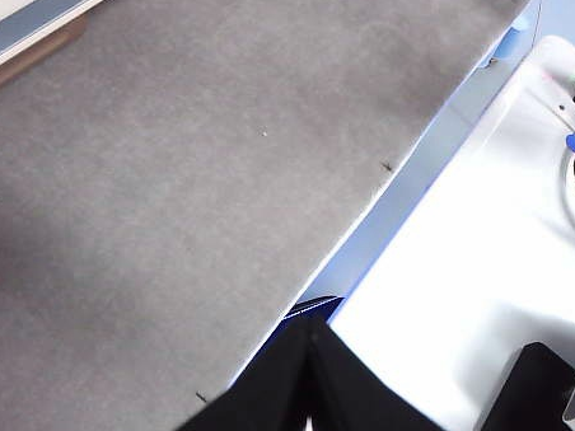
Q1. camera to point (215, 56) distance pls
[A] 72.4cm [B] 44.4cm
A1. B

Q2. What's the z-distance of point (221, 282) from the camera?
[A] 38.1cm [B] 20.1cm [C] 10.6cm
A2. A

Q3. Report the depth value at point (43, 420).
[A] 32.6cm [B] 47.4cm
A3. A

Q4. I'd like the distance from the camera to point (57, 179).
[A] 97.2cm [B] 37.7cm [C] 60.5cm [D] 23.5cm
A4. B

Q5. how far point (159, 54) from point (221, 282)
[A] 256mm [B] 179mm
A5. B

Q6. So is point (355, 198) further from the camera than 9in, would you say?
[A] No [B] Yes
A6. B

